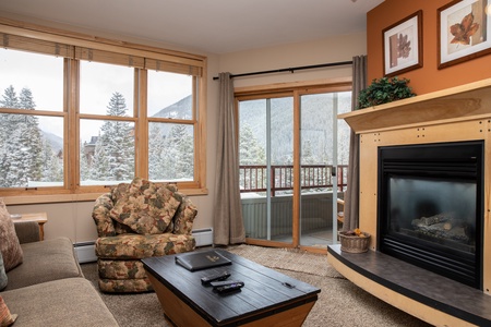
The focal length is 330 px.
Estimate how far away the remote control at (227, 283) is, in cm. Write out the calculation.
Opposite edges: (210, 284), (243, 282)
Real size across the line of sight ≈ 18.0 cm
Size in pixels = √((243 - 210)² + (284 - 282)²) = 33 px
Depth = focal length · real size / size in pixels = 330 · 18.0 / 33 = 180.0 cm
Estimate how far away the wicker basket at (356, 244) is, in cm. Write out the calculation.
Opposite edges: (339, 243), (369, 243)
Real size across the line of sight ≈ 25.9 cm
Size in pixels = 369 - 339 = 30 px
Depth = focal length · real size / size in pixels = 330 · 25.9 / 30 = 284.9 cm
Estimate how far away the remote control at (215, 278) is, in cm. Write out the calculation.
Opposite edges: (201, 282), (230, 274)
Real size across the line of sight ≈ 17.6 cm
Size in pixels = √((230 - 201)² + (282 - 274)²) = 30 px
Depth = focal length · real size / size in pixels = 330 · 17.6 / 30 = 193.6 cm
